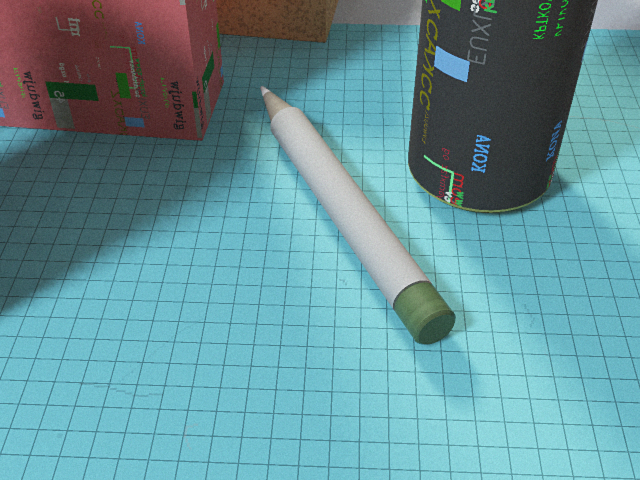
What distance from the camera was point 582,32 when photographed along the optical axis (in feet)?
0.807

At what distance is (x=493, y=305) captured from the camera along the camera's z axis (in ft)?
0.852

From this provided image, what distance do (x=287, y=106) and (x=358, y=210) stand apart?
6.6cm

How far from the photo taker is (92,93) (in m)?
0.310

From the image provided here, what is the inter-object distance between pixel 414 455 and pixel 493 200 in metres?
0.099

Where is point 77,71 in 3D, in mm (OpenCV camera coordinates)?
(-90, -62, 304)

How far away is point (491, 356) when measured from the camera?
0.245m

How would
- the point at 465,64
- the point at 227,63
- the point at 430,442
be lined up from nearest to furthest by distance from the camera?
the point at 430,442 < the point at 465,64 < the point at 227,63

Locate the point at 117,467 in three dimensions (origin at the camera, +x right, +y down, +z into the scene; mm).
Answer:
(-54, 61, 219)

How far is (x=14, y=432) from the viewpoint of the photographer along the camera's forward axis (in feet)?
0.744

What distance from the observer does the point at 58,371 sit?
24.1cm

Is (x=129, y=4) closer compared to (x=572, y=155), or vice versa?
(x=129, y=4)

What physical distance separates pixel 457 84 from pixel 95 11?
0.128 meters

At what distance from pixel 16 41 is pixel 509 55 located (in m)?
0.176

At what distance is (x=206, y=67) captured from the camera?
31.6cm

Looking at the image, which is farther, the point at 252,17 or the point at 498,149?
the point at 252,17

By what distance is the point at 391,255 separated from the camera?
256 mm

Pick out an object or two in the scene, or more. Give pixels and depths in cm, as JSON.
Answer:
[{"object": "marker", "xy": [361, 225], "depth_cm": 26.6}]
